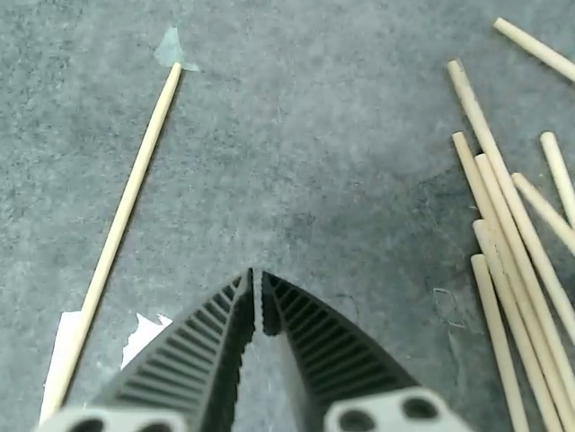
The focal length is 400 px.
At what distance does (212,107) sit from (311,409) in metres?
0.146

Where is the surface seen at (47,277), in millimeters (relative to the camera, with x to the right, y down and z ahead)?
(-110, 28, 187)

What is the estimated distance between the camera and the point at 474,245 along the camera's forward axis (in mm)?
182

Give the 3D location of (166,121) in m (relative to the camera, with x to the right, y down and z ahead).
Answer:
(-0.056, -0.045, 0.190)

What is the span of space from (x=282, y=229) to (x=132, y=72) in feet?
0.333

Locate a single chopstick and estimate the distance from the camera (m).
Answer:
(127, 206), 0.186 m

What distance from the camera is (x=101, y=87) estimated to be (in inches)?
7.51

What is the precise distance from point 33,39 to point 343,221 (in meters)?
0.171

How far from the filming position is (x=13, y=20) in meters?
0.194

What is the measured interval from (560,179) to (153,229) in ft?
0.601

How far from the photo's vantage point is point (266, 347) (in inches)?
7.17

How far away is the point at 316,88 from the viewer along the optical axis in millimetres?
188

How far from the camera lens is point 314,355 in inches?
3.64

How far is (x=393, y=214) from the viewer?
18.4 cm

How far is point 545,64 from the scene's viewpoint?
0.185m
